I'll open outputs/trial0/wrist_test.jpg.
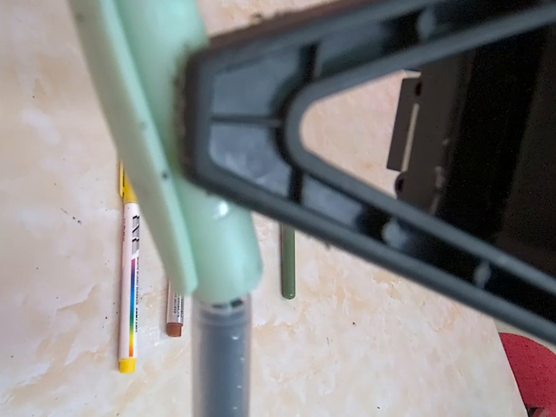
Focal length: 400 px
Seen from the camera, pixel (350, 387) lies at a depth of 368 millimetres.
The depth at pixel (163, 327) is 254 millimetres.
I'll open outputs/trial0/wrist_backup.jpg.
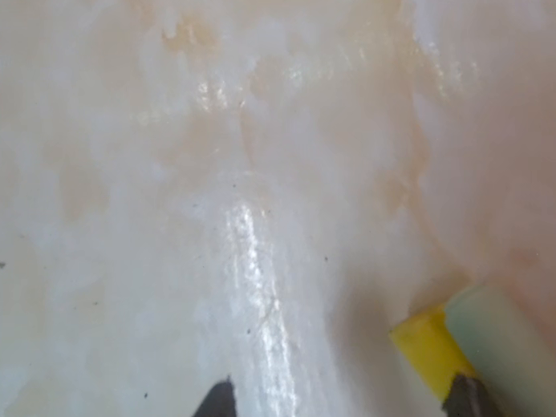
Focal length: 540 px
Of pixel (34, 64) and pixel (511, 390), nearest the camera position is pixel (511, 390).
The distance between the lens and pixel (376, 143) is 115 millimetres.
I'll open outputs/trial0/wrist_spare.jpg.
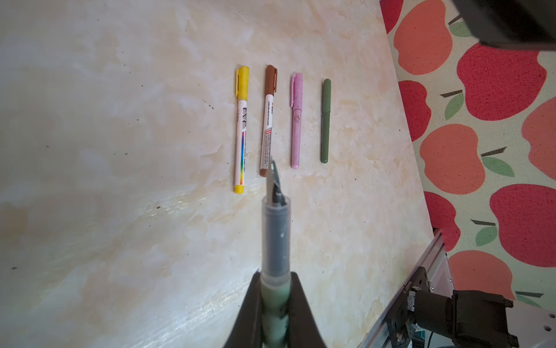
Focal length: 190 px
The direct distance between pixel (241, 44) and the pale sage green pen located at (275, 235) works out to 253 millimetres.
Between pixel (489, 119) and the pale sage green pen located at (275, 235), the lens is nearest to the pale sage green pen located at (275, 235).
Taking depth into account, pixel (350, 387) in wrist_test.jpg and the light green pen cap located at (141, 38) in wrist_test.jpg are 370 millimetres apart.
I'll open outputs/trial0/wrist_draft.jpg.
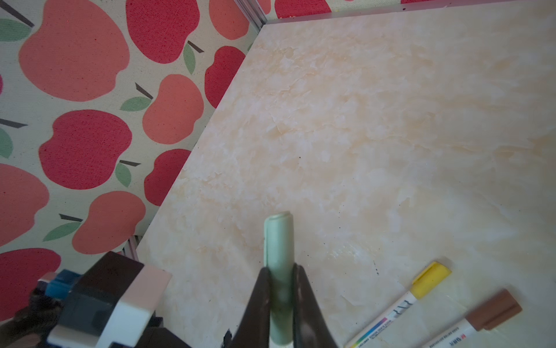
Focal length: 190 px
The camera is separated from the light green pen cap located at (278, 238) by 88 millimetres.
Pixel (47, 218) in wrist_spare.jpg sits 128 millimetres from the camera.
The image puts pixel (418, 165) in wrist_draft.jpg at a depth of 242 millimetres.
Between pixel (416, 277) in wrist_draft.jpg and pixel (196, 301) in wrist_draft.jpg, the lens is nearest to pixel (416, 277) in wrist_draft.jpg.
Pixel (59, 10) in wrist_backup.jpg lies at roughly 146 millimetres from the camera.
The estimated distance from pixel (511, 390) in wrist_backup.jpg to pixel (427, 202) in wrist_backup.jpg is 36 millimetres.
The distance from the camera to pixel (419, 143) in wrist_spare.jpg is 610 millimetres.
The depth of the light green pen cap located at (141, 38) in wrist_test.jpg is 49 millimetres.
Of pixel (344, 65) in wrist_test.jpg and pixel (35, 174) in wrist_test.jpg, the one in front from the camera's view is pixel (344, 65) in wrist_test.jpg.
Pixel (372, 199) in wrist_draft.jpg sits 258 millimetres from the camera.
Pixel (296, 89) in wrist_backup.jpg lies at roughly 121 millimetres from the camera.
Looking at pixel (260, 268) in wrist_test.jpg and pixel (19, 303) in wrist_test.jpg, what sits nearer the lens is pixel (260, 268) in wrist_test.jpg.
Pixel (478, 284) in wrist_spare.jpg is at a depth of 554 millimetres.
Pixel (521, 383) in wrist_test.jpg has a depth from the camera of 690 millimetres.
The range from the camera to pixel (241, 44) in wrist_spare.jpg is 249 millimetres.
